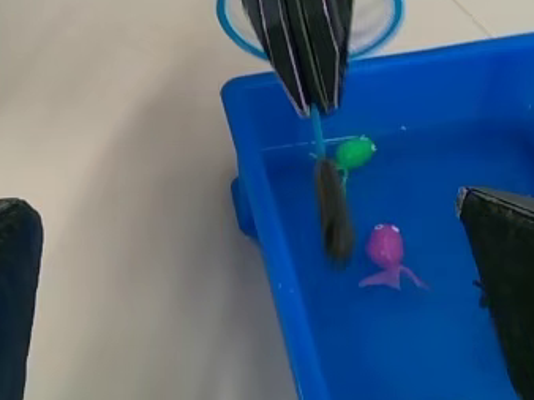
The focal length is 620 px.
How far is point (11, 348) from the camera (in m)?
0.079
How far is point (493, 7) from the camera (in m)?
0.455
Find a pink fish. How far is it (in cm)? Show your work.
Location: (386, 237)
Endpoints: (394, 286), (396, 228)
Size in pixels = √((396 - 394)² + (286 - 228)²) = 58 px
Physical size ≈ 2.8 cm
Depth = focal length × physical size / size in pixels = 620 × 2.8 / 58 = 29.9 cm
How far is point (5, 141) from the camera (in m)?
0.415
